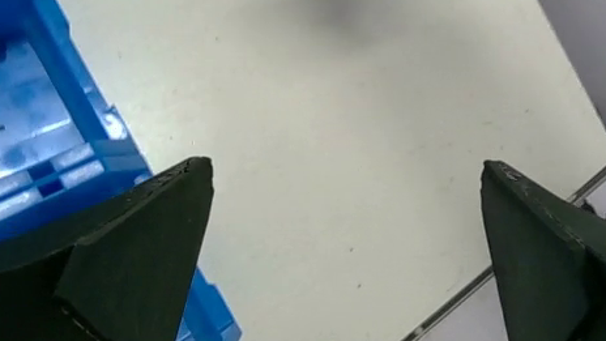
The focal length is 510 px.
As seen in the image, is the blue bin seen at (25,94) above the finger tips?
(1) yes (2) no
1
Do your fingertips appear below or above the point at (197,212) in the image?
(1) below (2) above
2
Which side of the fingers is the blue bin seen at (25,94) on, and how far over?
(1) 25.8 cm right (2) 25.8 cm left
2
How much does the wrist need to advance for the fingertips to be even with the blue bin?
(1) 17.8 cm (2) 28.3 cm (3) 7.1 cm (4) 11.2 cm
1
